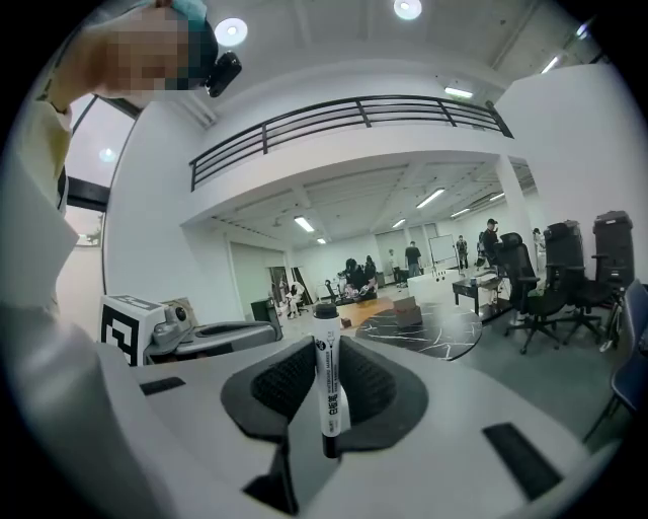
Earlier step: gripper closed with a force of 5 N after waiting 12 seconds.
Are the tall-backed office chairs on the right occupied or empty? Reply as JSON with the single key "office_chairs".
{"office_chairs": "empty"}
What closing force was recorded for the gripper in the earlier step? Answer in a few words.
5 N
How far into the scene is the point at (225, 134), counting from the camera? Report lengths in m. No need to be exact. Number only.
2.2
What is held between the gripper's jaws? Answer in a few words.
A white and black marker pen
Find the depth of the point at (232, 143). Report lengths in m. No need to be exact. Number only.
2.1
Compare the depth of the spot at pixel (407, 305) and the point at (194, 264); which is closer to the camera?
spot at pixel (407, 305)
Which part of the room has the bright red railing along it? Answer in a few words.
The balcony, but its railing is black
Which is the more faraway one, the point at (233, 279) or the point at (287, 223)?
point at (287, 223)
